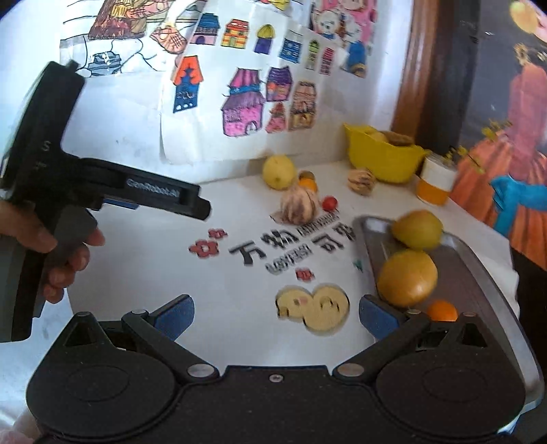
[INFO] the metal tray seen at [479, 266] z distance from camera: 0.281 meters.
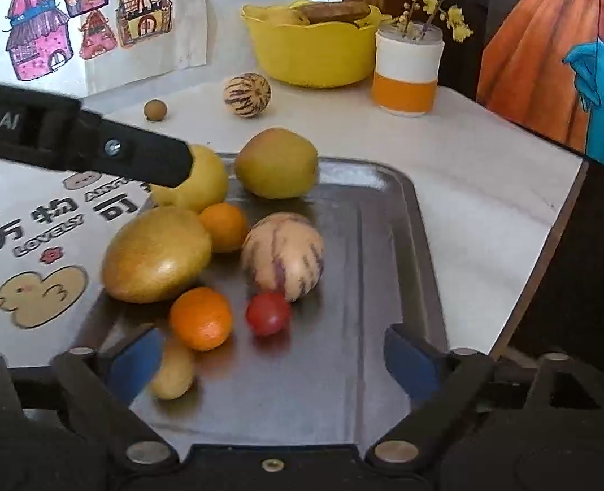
[INFO] the white-and-orange cup seen at [407, 74] z distance from camera: 0.452 meters.
